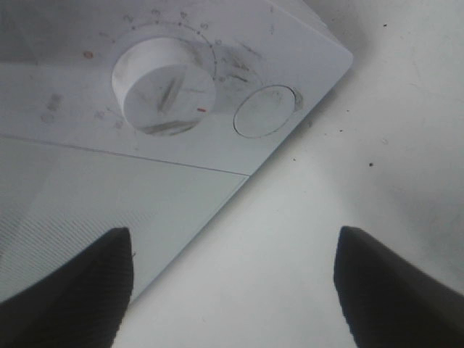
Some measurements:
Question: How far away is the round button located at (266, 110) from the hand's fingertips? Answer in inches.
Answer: 3 in

